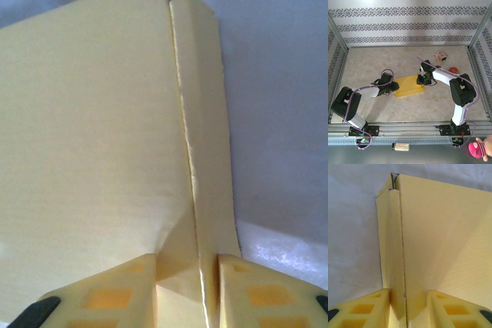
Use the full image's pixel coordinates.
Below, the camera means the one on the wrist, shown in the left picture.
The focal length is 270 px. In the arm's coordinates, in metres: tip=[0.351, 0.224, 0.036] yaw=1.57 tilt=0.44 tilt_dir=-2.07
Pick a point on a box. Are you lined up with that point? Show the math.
Box: pixel (70, 123)
Spot straight below the gripper: (188, 268)
Error right in the image ≈ -0.055 m
Error up in the image ≈ 0.048 m
Image right, in the arm's axes = (cos(yaw), sin(yaw)) = (cos(1.57), sin(1.57)) = (0.001, 1.000)
Image up, in the arm's axes = (-sin(yaw), cos(yaw)) = (-1.000, 0.001)
Move = error right × image right + error up × image up = -0.055 × (0.001, 1.000) + 0.048 × (-1.000, 0.001) = (-0.048, -0.055) m
New position = tip + move = (0.351, 0.224) + (-0.048, -0.055) = (0.303, 0.169) m
Length of the move = √((-0.048)² + (-0.055)²) = 0.073 m
Lined up (within 0.02 m)? 0.073 ≥ 0.02, so no
